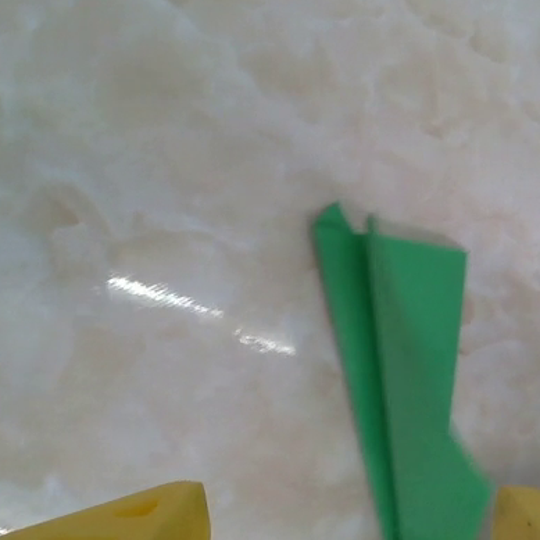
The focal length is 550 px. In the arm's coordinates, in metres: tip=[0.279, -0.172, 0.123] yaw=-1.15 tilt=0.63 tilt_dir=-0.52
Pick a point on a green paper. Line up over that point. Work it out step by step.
Green paper: at (394, 289)
Spot straight below the gripper: (188, 381)
Error right in the image ≈ 0.082 m
Error up in the image ≈ 0.030 m
Image right, in the arm's axes = (cos(yaw), sin(yaw)) = (cos(-1.15), sin(-1.15)) = (0.408, -0.913)
Image up, in the arm's axes = (-sin(yaw), cos(yaw)) = (0.913, 0.408)
Move = error right × image right + error up × image up = 0.082 × (0.408, -0.913) + 0.030 × (0.913, 0.408) = (0.061, -0.063) m
Target = tip + move = (0.279, -0.172) + (0.061, -0.063) = (0.340, -0.235) m
Length of the move = √(0.061² + (-0.063)²) = 0.088 m
Lined up already (within 0.02 m)? 0.088 ≥ 0.02, so no
